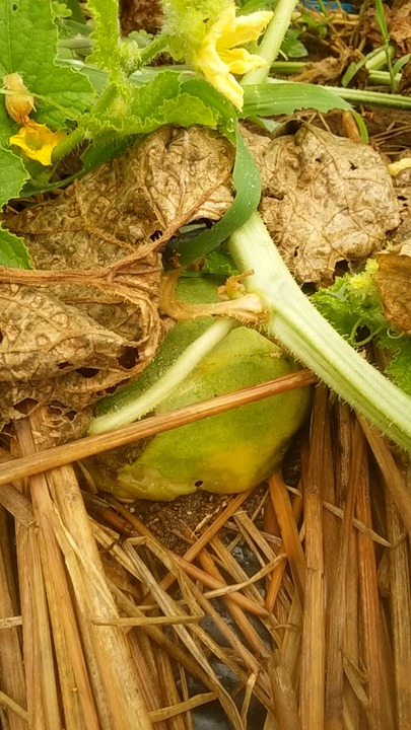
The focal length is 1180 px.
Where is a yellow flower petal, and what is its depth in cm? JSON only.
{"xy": [246, 28], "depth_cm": 61.0}
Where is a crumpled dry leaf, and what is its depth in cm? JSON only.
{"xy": [324, 200], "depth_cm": 70.4}
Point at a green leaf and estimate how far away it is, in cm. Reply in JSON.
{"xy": [151, 108], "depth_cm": 62.8}
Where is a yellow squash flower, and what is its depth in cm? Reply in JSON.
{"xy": [228, 53], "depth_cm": 62.1}
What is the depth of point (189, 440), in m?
0.676
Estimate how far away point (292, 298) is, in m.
0.645
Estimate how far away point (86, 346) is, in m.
0.626
